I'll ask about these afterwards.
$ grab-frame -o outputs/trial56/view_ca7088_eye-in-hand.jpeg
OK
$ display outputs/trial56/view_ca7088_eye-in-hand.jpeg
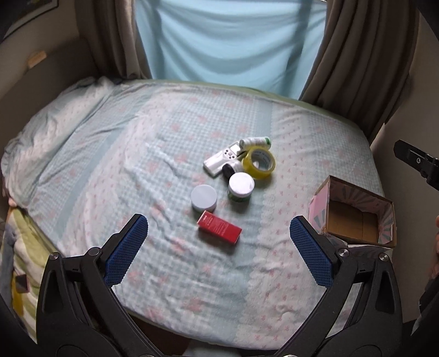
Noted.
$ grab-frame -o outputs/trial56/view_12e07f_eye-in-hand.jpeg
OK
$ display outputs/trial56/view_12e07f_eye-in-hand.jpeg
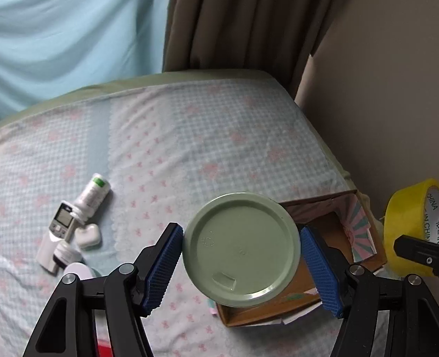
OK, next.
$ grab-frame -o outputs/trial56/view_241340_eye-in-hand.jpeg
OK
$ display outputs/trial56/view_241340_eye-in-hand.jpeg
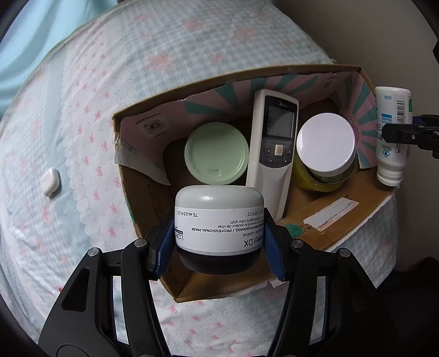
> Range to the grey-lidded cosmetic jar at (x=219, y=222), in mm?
79 mm
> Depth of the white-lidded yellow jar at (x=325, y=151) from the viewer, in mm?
148 mm
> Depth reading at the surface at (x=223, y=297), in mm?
109 mm
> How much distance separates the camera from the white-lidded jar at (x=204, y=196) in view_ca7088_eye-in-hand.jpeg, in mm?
450 mm
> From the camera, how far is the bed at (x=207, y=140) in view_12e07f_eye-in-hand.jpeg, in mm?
528 mm
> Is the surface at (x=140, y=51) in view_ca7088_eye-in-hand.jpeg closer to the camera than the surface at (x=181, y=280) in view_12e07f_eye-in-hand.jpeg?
Nope
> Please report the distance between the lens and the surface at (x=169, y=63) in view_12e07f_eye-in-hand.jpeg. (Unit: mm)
706 mm
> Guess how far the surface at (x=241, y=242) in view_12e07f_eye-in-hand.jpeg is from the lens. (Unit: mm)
121 mm
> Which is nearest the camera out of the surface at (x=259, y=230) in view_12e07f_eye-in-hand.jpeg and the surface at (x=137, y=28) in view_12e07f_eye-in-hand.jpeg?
The surface at (x=259, y=230) in view_12e07f_eye-in-hand.jpeg
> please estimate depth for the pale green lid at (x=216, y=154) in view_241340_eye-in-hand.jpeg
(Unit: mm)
179 mm
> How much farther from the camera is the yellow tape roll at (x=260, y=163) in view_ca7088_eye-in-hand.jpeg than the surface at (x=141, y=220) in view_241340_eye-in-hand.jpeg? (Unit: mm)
437 mm
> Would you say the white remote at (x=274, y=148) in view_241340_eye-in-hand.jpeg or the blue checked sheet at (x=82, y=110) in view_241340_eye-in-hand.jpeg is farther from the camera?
The blue checked sheet
